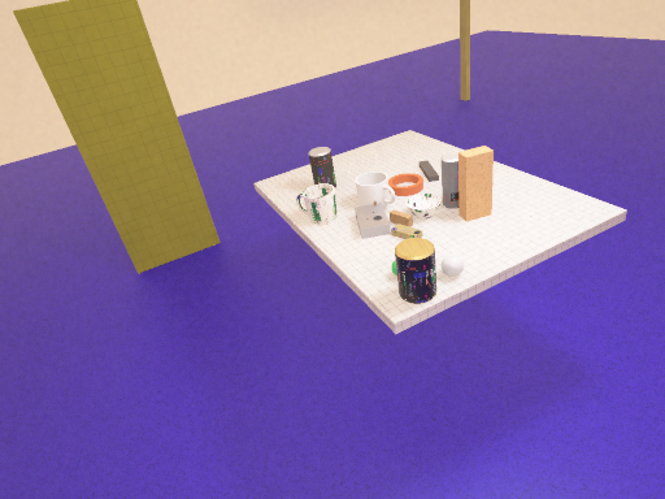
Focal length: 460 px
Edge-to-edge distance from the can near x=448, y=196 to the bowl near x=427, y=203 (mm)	19
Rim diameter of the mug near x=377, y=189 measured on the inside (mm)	81
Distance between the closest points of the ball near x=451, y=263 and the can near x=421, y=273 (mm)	31
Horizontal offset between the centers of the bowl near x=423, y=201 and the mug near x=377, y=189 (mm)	159
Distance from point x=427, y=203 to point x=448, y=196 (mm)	55
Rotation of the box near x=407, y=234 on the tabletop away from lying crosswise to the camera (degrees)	42
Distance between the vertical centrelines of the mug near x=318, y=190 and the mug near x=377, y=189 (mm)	149
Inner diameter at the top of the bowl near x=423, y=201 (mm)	82
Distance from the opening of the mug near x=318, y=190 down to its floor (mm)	75
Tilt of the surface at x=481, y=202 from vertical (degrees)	0
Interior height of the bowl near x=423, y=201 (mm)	35
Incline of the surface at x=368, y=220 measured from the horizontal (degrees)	2
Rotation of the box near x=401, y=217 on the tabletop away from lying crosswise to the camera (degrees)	46
